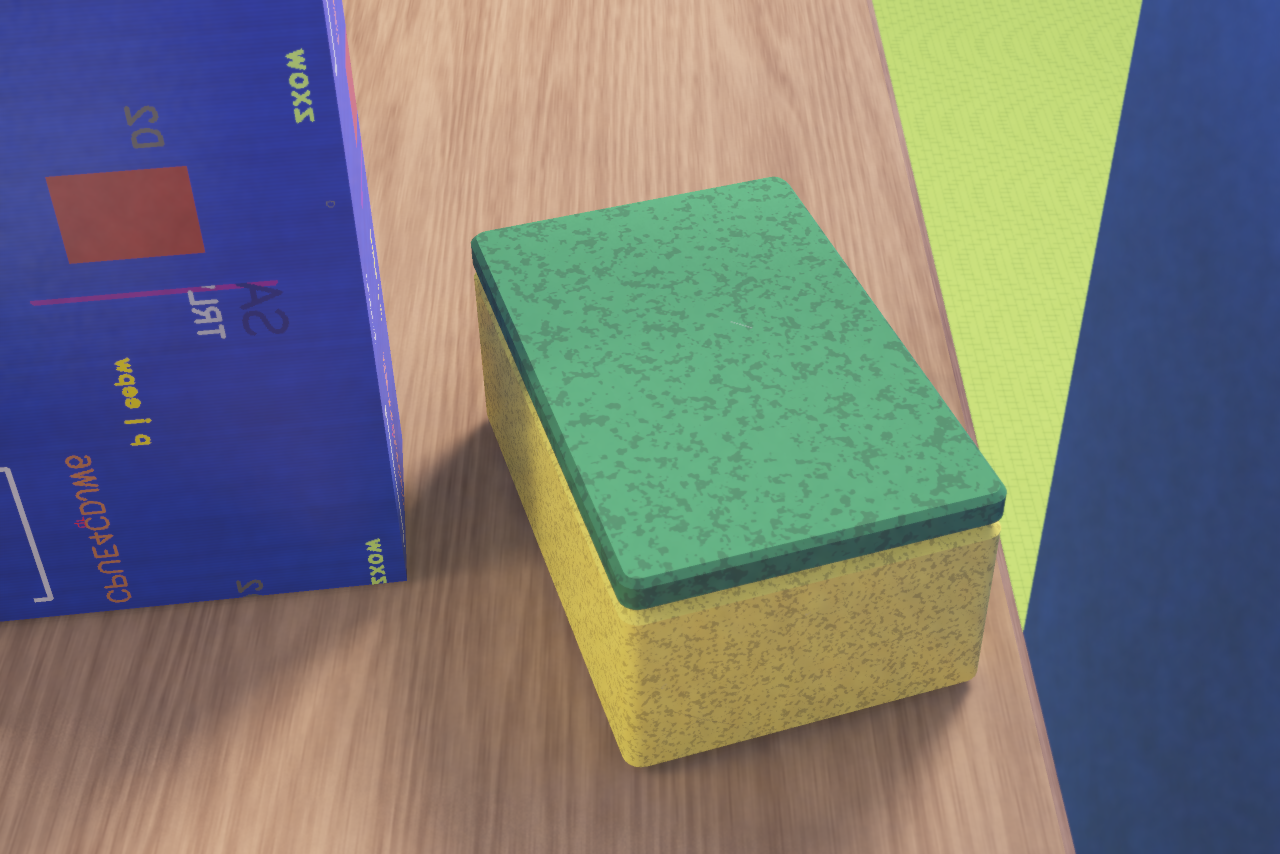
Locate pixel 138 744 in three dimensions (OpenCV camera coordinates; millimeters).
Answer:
(-76, 48, 262)

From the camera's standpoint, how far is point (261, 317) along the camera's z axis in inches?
9.79

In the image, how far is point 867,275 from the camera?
351 mm

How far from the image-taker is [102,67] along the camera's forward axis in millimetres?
221

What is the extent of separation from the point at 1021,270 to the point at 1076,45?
54.1 cm

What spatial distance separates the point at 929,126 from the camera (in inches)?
86.19

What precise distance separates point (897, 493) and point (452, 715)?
7.7 cm

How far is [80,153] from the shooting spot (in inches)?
8.98

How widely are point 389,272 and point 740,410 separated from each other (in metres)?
0.121

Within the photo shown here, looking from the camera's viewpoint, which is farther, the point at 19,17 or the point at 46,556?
the point at 46,556

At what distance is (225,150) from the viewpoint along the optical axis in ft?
0.757

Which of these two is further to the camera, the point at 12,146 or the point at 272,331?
the point at 272,331

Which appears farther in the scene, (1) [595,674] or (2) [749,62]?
(2) [749,62]

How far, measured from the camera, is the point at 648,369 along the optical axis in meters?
0.264

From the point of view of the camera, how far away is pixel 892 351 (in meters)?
0.267

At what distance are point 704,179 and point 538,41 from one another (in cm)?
7.4

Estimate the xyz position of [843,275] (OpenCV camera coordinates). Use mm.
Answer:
(33, -25, 282)
